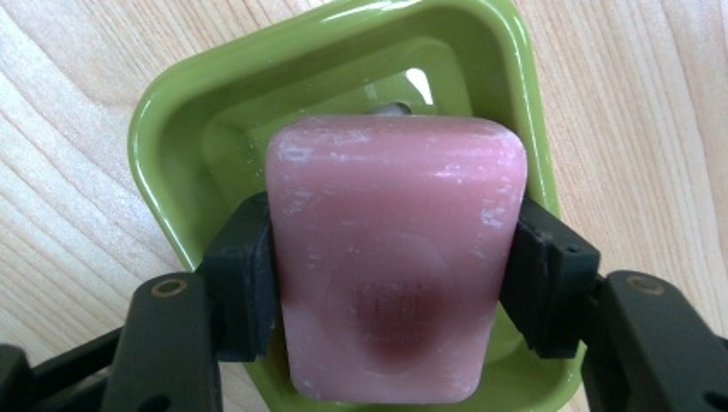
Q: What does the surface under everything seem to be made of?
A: It seems to be made of wood or a wood-look laminate.
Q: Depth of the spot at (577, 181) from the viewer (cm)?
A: 12.6 centimeters
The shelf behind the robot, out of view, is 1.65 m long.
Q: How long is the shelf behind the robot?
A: 1.65 m long
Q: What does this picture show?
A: A black two-fingered gripper is holding a pink bar of soap over a green dish on a light wood-grain surface.
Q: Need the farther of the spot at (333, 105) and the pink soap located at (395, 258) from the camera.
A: the spot at (333, 105)
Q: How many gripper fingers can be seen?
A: There are two gripper fingers.
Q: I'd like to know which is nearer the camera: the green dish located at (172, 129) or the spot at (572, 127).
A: the green dish located at (172, 129)
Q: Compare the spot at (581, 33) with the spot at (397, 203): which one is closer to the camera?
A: the spot at (397, 203)
